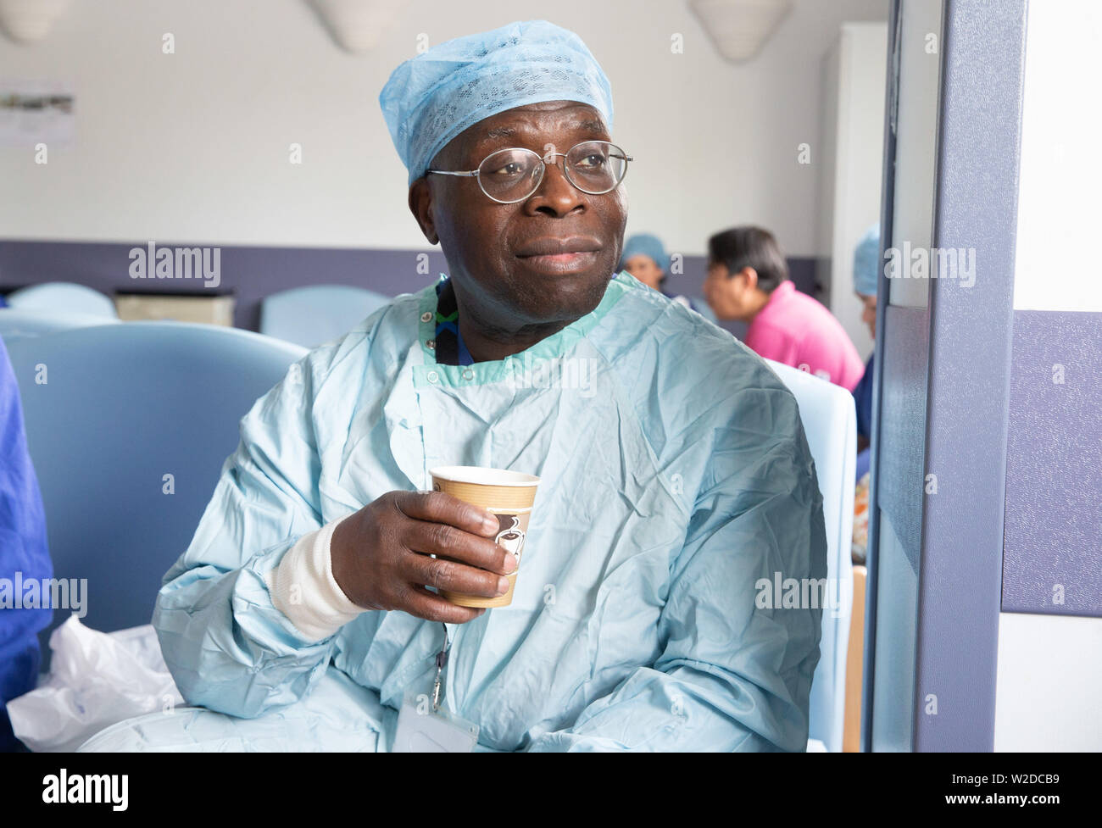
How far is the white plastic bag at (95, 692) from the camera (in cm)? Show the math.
Opposite edges: (7, 710), (159, 645)
Actual size ~ 23.1 cm
Apparent size = sqrt((159 - 7)**2 + (710 - 645)**2) = 165 px
Focal length ~ 1050 px
Distance = focal length * actual size / apparent size = 1050 * 23.1 / 165 = 147.0 cm
